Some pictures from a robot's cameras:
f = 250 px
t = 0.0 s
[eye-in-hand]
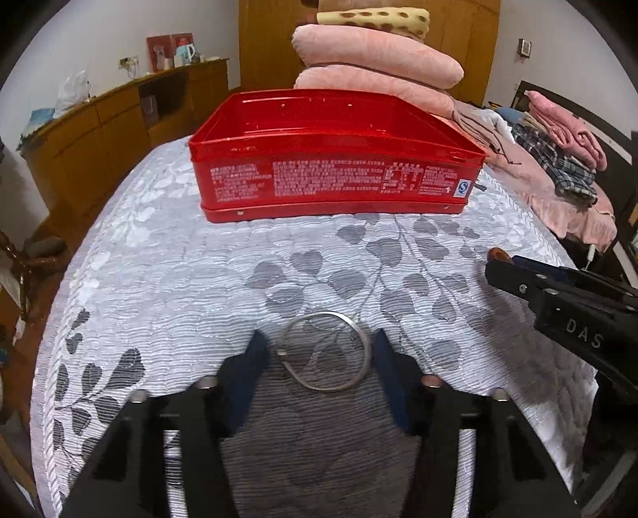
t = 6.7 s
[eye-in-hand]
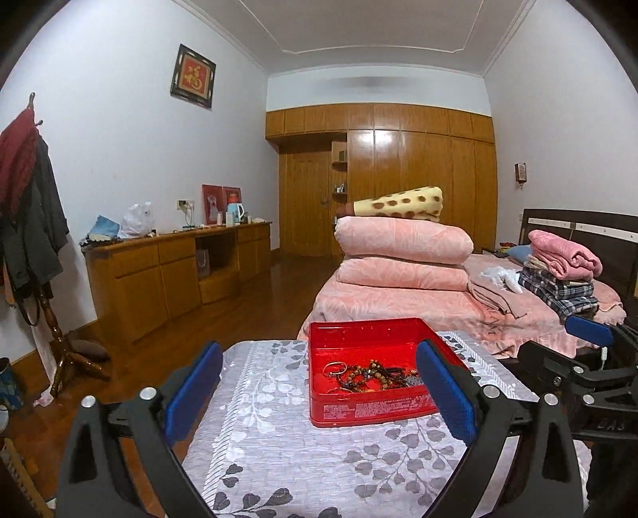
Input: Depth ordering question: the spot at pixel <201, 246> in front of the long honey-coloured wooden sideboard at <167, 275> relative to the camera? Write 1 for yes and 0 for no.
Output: 0
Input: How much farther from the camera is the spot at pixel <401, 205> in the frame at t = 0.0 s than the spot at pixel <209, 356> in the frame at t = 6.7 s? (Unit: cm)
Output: 9.9 cm
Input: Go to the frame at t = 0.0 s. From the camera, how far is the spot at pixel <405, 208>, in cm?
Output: 19.6 cm
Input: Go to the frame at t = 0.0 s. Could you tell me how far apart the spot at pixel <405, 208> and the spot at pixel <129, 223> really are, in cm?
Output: 25.4 cm
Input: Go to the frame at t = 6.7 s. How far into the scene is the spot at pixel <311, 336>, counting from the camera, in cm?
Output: 49.3 cm
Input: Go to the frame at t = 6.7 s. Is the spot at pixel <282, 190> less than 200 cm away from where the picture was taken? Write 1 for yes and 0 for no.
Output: 0
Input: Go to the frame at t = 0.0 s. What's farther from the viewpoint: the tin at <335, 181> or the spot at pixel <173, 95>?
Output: the spot at pixel <173, 95>
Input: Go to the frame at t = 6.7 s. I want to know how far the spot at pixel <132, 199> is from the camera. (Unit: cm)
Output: 146.9 cm
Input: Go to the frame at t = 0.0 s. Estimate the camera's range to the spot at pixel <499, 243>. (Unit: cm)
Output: 18.7 cm
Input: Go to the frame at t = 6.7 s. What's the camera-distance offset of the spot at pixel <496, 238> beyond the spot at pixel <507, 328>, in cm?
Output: 211.9 cm
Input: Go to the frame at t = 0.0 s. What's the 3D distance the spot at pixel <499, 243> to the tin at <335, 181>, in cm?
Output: 16.6 cm
